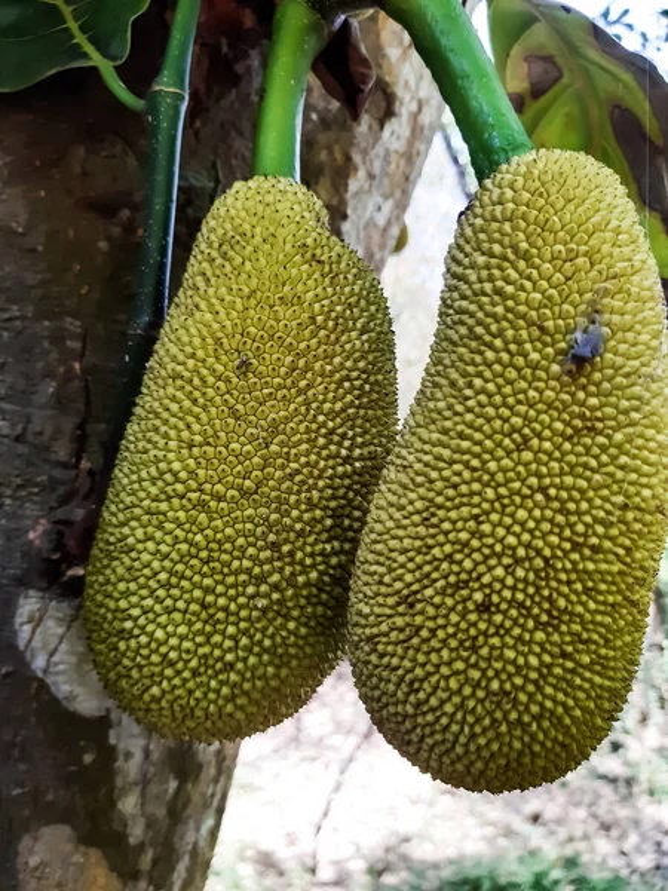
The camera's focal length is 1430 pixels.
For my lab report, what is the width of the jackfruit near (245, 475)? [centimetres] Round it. roughly 13 centimetres
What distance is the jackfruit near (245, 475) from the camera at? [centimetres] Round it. roughly 73 centimetres
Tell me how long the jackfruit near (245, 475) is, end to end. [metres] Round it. roughly 0.29 metres
